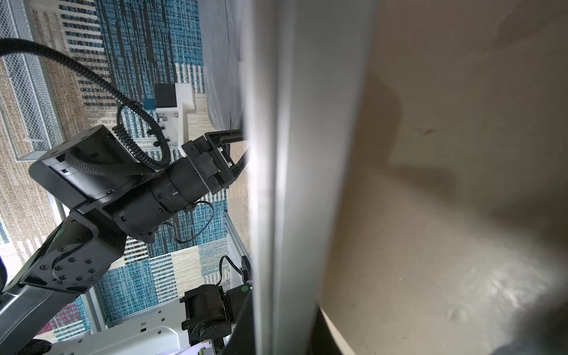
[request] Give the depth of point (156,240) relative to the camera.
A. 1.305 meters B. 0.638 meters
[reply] B
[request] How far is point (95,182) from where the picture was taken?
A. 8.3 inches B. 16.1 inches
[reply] A
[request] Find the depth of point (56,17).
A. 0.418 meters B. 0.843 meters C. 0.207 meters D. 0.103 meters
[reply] A
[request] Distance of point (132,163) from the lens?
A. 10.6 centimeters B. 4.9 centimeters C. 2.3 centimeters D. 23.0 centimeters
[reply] D
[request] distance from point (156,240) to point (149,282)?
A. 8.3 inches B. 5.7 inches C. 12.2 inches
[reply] B
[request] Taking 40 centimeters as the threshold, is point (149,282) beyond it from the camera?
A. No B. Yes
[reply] B
